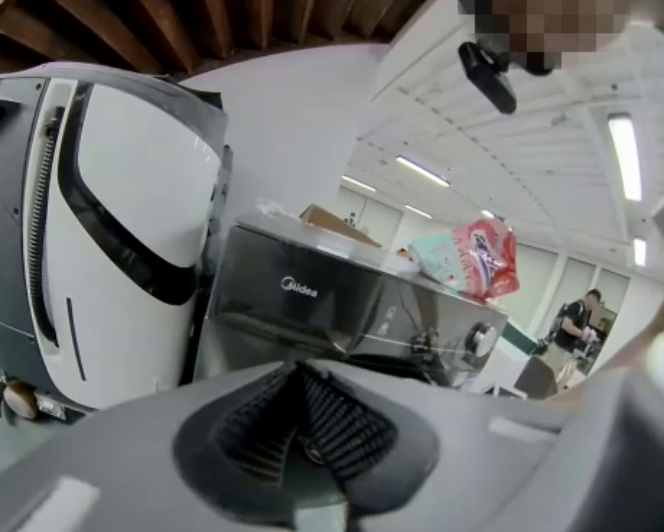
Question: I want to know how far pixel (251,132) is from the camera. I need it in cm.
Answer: Depth: 131 centimetres.

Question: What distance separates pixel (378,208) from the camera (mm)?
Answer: About 6286 millimetres.

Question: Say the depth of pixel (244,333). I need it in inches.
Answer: Pixel (244,333) sits about 11 inches away.

